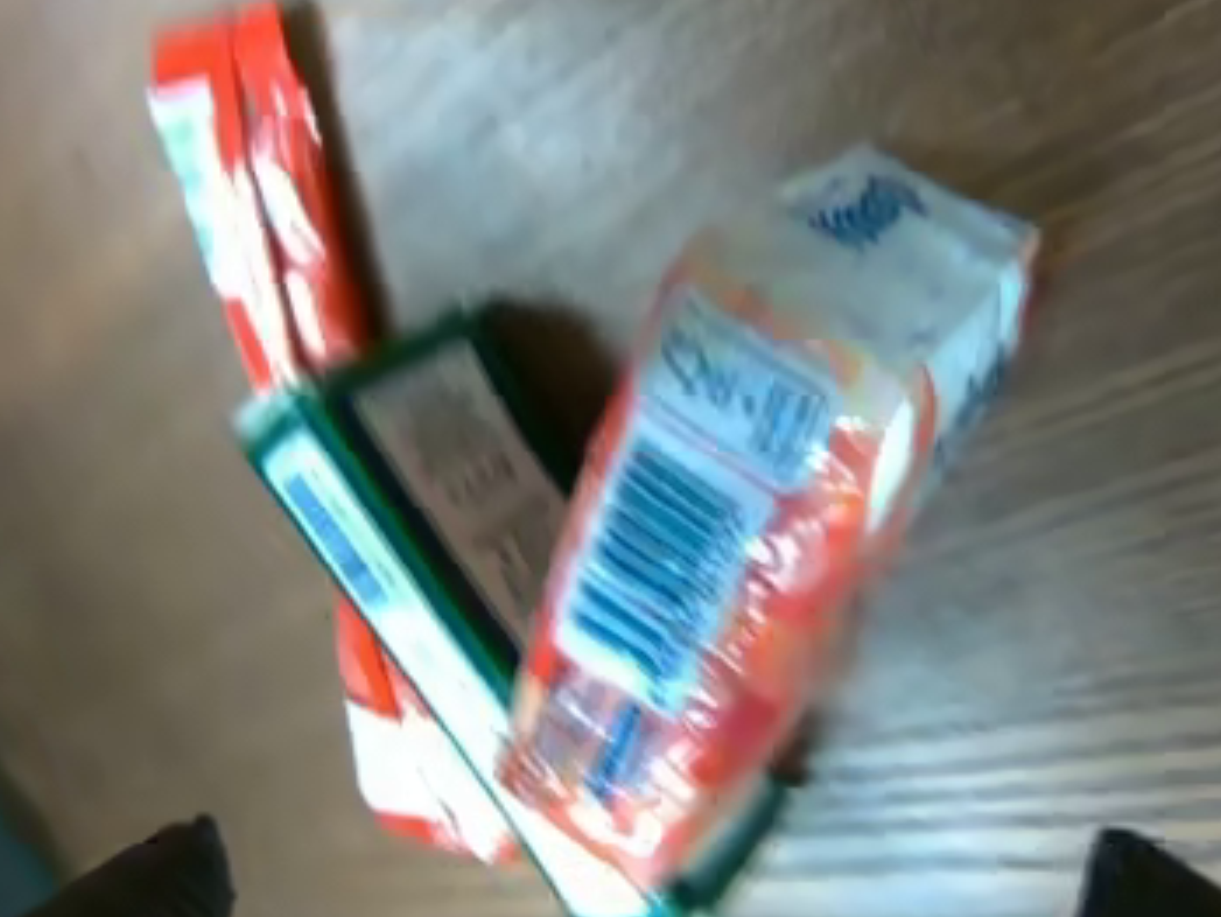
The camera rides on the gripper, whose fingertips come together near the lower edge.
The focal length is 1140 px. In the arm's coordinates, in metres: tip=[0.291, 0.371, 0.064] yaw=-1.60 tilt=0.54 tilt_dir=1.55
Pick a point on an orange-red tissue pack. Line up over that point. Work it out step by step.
Orange-red tissue pack: pixel (732, 519)
Where the gripper would land: (787, 707)
Gap right in the picture ≈ -0.005 m
Gap up in the picture ≈ 0.023 m
Picture right, in the arm's axes = (cos(yaw), sin(yaw)) = (cos(-1.60), sin(-1.60)) = (-0.029, -1.000)
Picture up, in the arm's axes = (-sin(yaw), cos(yaw)) = (1.000, -0.029)
Move = gap right * picture right + gap up * picture up = -0.005 * (-0.029, -1.000) + 0.023 * (1.000, -0.029) = (0.023, 0.004) m
New position = tip + move = (0.291, 0.371) + (0.023, 0.004) = (0.314, 0.375) m
Length of the move = sqrt(0.023^2 + 0.004^2) = 0.023 m
Already lined up (within 0.02 m)? 0.023 >= 0.02, so no
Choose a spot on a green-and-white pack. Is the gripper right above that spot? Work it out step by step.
Green-and-white pack: pixel (418, 537)
Where the gripper would land: (787, 707)
Gap right in the picture ≈ -0.062 m
Gap up in the picture ≈ -0.004 m
Picture right, in the arm's axes = (cos(yaw), sin(yaw)) = (cos(-1.60), sin(-1.60)) = (-0.029, -1.000)
Picture up, in the arm's axes = (-sin(yaw), cos(yaw)) = (1.000, -0.029)
Move = gap right * picture right + gap up * picture up = -0.062 * (-0.029, -1.000) + (-0.004) * (1.000, -0.029) = (-0.002, 0.062) m
New position = tip + move = (0.291, 0.371) + (-0.002, 0.062) = (0.289, 0.433) m
Length of the move = sqrt((-0.002)^2 + 0.062^2) = 0.062 m
Lined up (within 0.02 m)? 0.062 >= 0.02, so no
